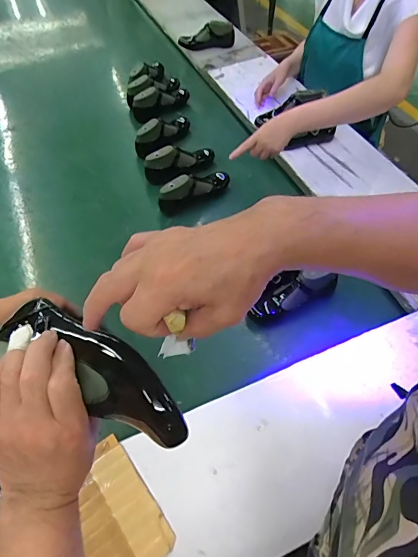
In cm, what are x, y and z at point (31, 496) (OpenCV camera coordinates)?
(-14.5, 17.9, 32.2)

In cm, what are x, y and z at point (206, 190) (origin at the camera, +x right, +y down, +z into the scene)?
(-0.6, -23.3, 103.9)

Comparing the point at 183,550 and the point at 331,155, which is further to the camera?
the point at 331,155

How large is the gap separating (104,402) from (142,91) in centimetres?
122.5

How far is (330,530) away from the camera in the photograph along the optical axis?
18.29 inches

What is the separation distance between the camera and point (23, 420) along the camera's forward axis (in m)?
0.30

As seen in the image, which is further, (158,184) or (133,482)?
(158,184)

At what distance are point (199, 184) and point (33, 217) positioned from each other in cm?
44.7

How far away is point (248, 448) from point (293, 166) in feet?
2.40

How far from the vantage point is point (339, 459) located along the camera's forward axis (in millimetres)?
645

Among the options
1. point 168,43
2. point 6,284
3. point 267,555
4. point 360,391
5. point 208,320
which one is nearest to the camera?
point 208,320

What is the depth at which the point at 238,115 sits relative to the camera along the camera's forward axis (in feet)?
4.12

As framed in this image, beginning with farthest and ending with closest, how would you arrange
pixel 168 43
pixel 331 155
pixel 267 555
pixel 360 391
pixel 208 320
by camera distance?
pixel 168 43 → pixel 331 155 → pixel 360 391 → pixel 267 555 → pixel 208 320

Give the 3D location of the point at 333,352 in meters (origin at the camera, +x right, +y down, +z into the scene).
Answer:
(0.234, 0.139, 0.740)

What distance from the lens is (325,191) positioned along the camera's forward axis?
1.02m

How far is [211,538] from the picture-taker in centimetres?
58.0

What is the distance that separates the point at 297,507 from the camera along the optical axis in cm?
60.6

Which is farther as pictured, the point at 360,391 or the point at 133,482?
the point at 360,391

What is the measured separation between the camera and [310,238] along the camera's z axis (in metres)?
0.29

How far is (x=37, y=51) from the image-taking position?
1.69 meters

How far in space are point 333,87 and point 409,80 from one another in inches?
14.73

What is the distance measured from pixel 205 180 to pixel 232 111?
0.40 metres

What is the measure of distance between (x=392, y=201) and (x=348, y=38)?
0.95 meters
